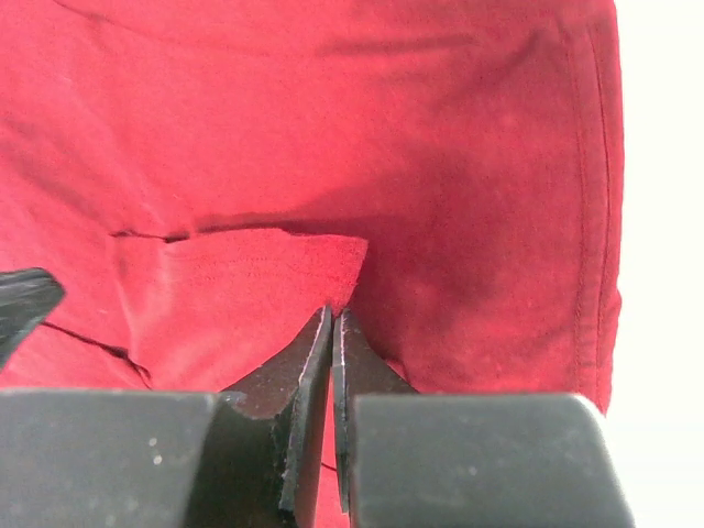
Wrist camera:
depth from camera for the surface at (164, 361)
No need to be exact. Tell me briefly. Roughly 0.27 m from the viewpoint.
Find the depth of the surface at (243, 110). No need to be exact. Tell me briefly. The surface at (243, 110) sits about 0.18 m away.
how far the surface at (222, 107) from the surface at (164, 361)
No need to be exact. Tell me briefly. roughly 0.16 m
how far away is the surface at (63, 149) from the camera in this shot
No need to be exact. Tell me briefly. It's roughly 0.23 m from the lens.
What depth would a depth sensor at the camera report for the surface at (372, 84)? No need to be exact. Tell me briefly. That's 0.15 m.
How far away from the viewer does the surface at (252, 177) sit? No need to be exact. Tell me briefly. It's about 0.19 m away.
